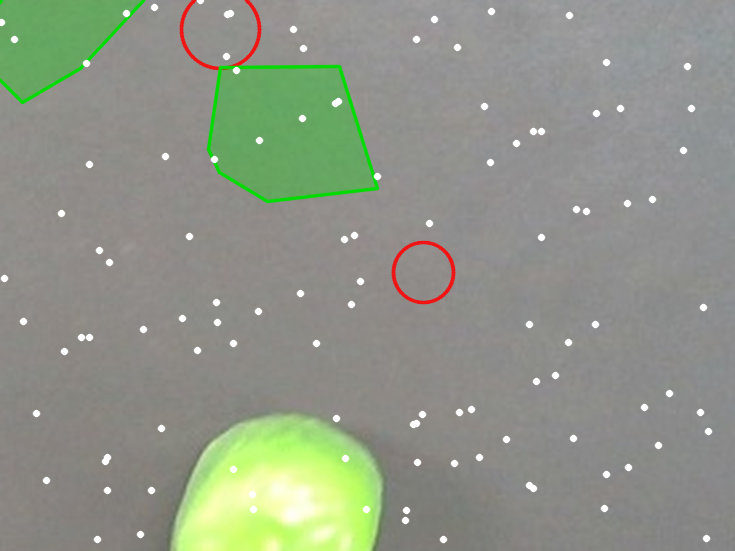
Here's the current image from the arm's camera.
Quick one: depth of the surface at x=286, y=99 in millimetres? 379 millimetres
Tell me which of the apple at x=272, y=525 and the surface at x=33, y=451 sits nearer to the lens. the apple at x=272, y=525
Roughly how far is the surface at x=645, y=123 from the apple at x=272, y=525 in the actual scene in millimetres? 191 millimetres
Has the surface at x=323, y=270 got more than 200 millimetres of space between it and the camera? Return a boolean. true
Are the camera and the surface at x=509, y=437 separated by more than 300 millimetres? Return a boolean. true
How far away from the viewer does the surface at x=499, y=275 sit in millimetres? 380 millimetres
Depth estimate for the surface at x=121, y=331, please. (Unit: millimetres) 375 millimetres
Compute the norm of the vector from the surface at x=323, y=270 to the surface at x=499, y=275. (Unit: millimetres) 62 millimetres
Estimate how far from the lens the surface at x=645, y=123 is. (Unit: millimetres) 383 millimetres
